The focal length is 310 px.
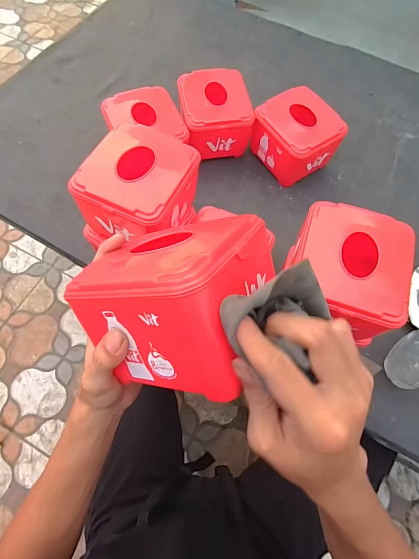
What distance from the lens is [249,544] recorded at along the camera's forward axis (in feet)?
1.301

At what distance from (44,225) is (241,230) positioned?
43.1cm

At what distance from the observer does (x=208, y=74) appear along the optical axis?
551 millimetres

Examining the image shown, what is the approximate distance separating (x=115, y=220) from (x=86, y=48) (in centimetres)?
54.9

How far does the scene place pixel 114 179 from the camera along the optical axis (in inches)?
13.59

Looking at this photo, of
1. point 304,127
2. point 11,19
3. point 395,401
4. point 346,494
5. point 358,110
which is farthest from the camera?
point 11,19

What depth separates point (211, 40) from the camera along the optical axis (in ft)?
2.373

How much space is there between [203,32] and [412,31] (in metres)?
0.779

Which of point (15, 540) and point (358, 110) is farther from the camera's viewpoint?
point (358, 110)

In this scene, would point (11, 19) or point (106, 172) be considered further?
point (11, 19)

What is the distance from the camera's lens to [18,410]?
2.543ft

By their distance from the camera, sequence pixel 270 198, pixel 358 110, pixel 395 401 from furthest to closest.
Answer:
pixel 358 110, pixel 270 198, pixel 395 401

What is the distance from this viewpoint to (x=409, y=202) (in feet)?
1.916

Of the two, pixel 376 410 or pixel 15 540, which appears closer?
pixel 15 540

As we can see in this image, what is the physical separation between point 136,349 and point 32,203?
0.442 m

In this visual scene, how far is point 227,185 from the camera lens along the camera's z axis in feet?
1.924

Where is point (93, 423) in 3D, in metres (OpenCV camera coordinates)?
(-0.103, 0.127, 0.275)

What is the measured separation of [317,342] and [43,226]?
1.638ft

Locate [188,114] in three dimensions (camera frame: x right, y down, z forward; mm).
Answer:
(-35, -274, 520)

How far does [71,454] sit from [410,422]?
0.444m

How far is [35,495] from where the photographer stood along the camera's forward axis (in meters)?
0.291

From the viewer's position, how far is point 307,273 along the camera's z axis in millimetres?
196

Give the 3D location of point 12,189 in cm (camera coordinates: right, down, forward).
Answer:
(-34.2, -15.6, 53.8)
